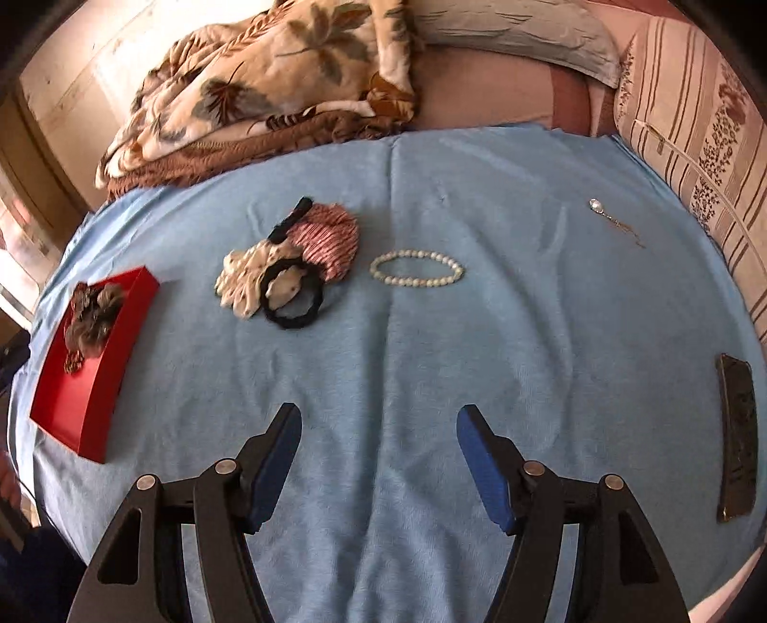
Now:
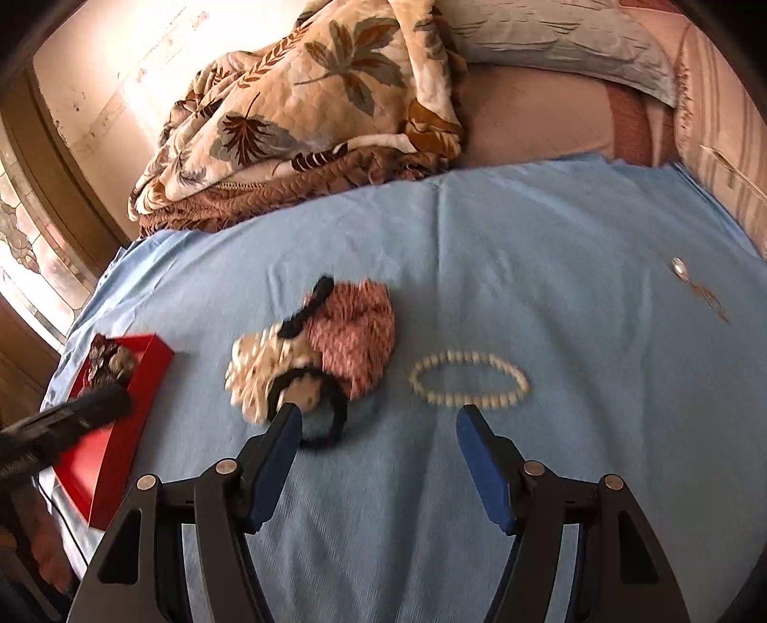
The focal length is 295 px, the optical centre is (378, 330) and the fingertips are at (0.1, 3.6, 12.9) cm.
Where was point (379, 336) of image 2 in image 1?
[347, 240]
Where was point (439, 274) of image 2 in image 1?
[392, 203]
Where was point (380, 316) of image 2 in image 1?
[347, 227]
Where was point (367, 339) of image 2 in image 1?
[339, 239]
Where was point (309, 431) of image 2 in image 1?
[291, 315]
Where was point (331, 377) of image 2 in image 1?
[310, 265]
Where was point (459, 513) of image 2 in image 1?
[416, 360]
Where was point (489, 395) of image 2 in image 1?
[432, 279]
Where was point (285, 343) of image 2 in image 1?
[272, 248]
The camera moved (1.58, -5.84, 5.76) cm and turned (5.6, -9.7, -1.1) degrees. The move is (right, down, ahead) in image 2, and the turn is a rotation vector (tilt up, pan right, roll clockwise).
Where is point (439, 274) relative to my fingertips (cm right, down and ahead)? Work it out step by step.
Match in image 1: (392, 203)
Lens distortion: too large to triangulate
Estimated depth ≈ 23.8 cm
Right of the camera ≈ 5.1 cm
Down from the camera ≈ -4.6 cm
From the fingertips = (right, down, depth) - fingertips = (5.1, -4.6, 23.8) - (0.1, 3.6, 12.9) = (5.0, -8.2, 10.9) cm
Between the fingers? no
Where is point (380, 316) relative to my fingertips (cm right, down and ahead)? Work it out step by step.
Match in image 1: (347, 227)
Lens distortion: too large to triangulate
Estimated depth ≈ 20.1 cm
Right of the camera = (x - centre x) × depth / focal length = (380 - 378) × 20.1 / 295 = 0.1 cm
Down from the camera = (y - centre y) × depth / focal length = (316 - 330) × 20.1 / 295 = -1.0 cm
From the fingertips = (right, down, depth) - fingertips = (0.1, -1.0, 20.1) - (0.1, 3.6, 12.9) = (0.0, -4.6, 7.2) cm
Between the fingers? no
